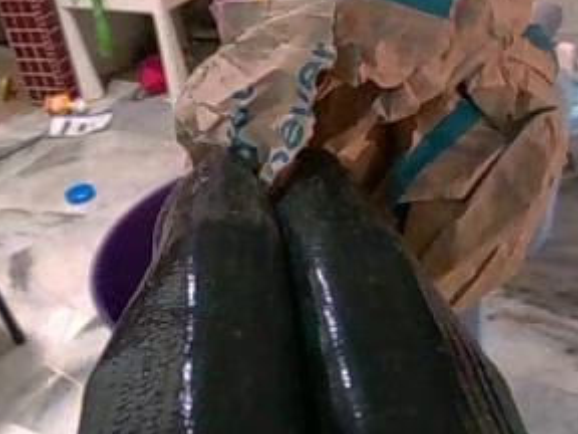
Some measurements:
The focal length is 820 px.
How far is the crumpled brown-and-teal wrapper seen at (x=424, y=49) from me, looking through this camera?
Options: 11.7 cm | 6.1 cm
11.7 cm
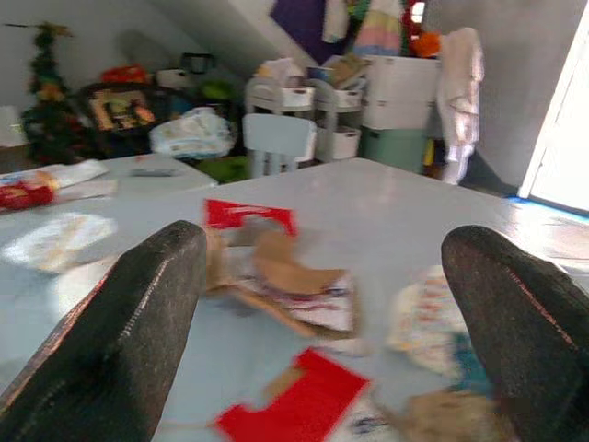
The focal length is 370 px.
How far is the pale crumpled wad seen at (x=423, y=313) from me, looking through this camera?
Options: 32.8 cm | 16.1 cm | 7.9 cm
32.8 cm
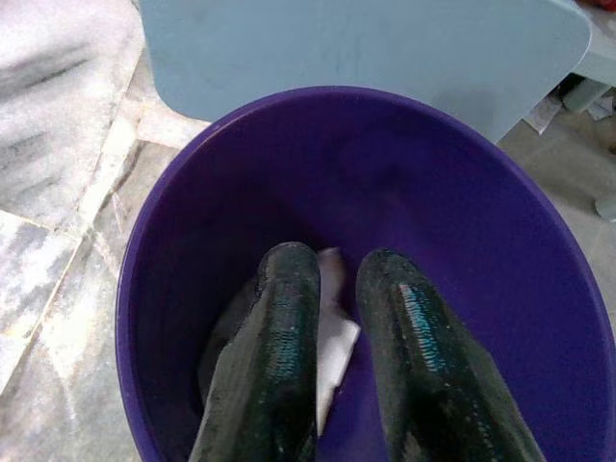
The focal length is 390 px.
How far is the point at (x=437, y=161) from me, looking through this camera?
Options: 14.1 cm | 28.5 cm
28.5 cm
